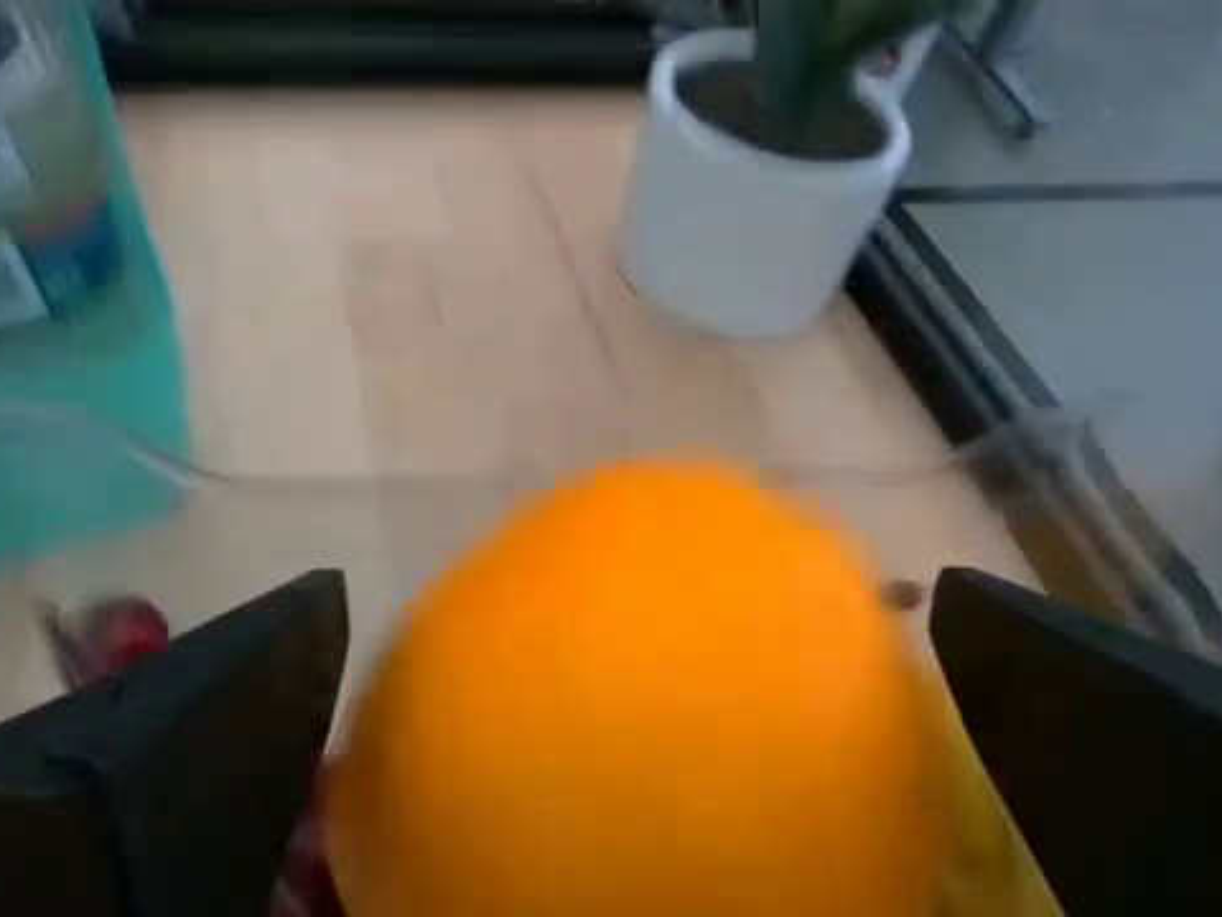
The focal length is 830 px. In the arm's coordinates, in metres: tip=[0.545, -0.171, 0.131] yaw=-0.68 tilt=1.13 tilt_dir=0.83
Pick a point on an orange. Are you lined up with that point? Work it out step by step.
Orange: pixel (630, 689)
Going straight down, the gripper lands at: (641, 603)
Gap right in the image ≈ -0.004 m
Gap up in the image ≈ -0.019 m
Image right, in the arm's axes = (cos(yaw), sin(yaw)) = (cos(-0.68), sin(-0.68)) = (0.778, -0.629)
Image up, in the arm's axes = (-sin(yaw), cos(yaw)) = (0.629, 0.778)
Move = gap right × image right + gap up × image up = -0.004 × (0.778, -0.629) + (-0.019) × (0.629, 0.778) = (-0.015, -0.012) m
Target = tip + move = (0.545, -0.171) + (-0.015, -0.012) = (0.530, -0.183) m
Distance to move = √((-0.015)² + (-0.012)²) = 0.019 m
Lined up (within 0.02 m)? 0.019 < 0.02, so yes
